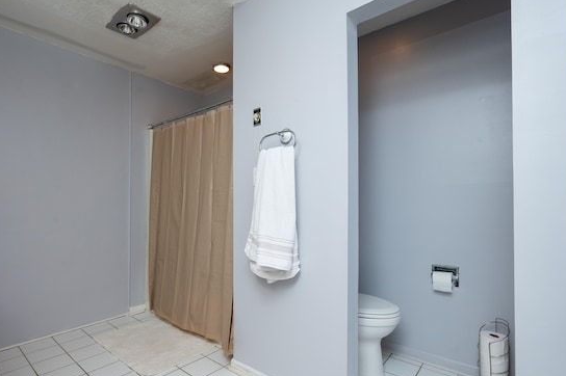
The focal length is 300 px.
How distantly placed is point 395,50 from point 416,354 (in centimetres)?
208

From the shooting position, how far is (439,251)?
1.93 meters

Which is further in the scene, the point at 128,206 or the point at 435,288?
the point at 128,206

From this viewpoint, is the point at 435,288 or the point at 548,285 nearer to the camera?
the point at 548,285

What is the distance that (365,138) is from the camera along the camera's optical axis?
2266 millimetres

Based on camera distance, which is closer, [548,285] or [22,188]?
[548,285]

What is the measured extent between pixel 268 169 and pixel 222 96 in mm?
1938

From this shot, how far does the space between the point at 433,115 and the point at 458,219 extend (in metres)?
0.68

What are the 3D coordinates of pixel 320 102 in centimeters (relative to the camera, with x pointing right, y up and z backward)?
(18, 42, -149)

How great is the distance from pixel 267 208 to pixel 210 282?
0.97 metres

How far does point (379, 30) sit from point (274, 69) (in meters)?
1.03

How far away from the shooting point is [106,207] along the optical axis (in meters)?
2.60

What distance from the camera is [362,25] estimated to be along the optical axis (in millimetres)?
2117

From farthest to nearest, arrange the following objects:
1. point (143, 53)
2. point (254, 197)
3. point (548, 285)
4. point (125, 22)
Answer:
point (143, 53) > point (125, 22) > point (254, 197) > point (548, 285)

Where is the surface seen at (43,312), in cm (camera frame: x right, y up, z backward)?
(-182, -95, -221)

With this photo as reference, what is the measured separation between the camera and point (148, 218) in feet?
9.41

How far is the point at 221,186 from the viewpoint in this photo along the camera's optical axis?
2.15 meters

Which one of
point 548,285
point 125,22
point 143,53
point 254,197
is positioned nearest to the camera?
point 548,285

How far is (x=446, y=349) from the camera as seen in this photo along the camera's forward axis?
1865 millimetres

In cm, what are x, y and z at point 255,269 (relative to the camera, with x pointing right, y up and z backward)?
(-15, -44, -160)

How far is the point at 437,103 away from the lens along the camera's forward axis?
1972mm

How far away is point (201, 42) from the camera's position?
229 centimetres

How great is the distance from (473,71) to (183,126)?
83.8 inches
